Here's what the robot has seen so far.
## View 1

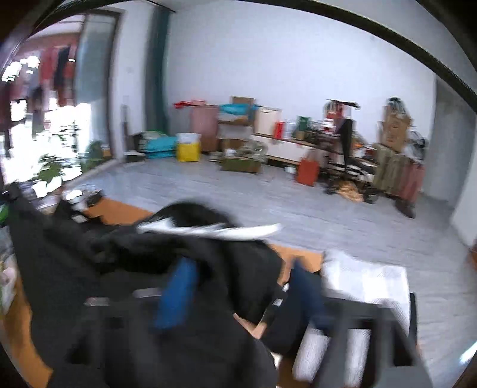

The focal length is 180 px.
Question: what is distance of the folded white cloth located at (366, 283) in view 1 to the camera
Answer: 0.25 m

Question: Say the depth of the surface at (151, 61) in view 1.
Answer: 2.00 m

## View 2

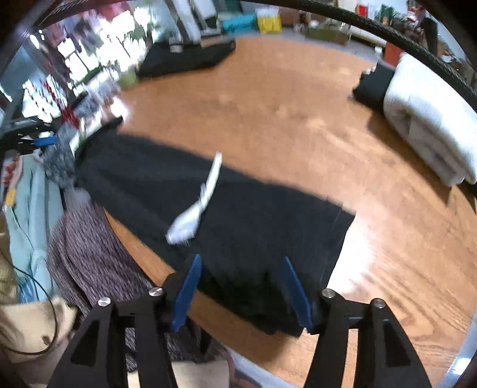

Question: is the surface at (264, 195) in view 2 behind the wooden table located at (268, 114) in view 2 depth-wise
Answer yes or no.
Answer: No

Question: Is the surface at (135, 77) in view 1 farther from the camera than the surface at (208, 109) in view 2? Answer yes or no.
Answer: Yes

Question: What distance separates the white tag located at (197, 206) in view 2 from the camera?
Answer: 0.21 m

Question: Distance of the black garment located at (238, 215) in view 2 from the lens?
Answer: 0.20 m

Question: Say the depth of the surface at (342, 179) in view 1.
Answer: 1.84 m

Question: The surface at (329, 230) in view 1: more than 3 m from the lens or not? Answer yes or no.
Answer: No

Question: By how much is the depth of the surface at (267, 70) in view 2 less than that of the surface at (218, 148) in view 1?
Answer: 2.08 m

